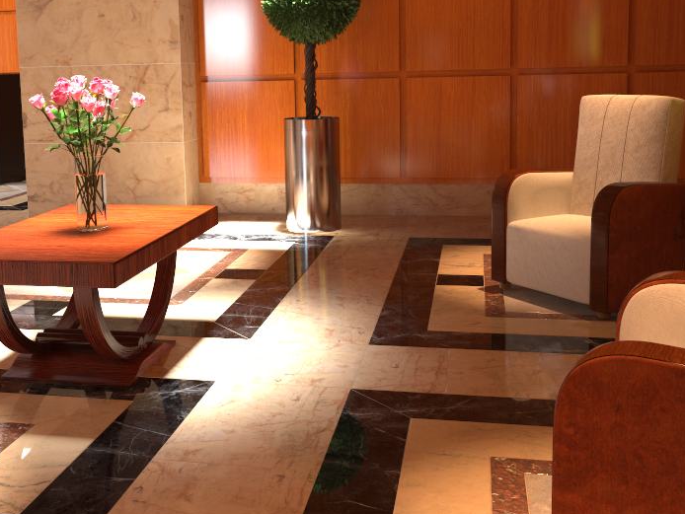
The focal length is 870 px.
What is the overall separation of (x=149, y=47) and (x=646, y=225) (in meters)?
3.95

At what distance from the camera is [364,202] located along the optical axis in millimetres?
6758

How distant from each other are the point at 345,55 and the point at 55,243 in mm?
3867

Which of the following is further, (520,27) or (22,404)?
(520,27)

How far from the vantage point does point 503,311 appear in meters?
4.13

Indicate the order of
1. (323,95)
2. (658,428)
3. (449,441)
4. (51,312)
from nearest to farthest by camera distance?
(658,428) < (449,441) < (51,312) < (323,95)

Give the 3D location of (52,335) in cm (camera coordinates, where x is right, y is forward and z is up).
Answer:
(-115, 343, -31)

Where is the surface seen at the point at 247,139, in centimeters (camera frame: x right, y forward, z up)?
(-74, 675, 92)

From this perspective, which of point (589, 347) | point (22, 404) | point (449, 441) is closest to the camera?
point (449, 441)

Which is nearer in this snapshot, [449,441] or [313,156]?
[449,441]

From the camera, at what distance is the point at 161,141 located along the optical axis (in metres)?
6.52

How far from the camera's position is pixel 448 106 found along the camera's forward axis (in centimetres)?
647

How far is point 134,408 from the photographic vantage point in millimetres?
2990

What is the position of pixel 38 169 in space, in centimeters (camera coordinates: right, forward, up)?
(-239, 672, 69)

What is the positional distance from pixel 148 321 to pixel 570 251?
1905mm

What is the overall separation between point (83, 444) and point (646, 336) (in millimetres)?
1660

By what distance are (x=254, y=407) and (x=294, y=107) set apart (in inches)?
157

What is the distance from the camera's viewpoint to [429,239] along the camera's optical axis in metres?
5.81

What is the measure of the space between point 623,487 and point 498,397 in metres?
1.37

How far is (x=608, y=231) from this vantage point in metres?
3.86

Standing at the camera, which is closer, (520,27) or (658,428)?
(658,428)

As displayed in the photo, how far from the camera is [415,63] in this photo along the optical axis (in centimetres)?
644

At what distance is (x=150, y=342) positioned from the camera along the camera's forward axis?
351 cm
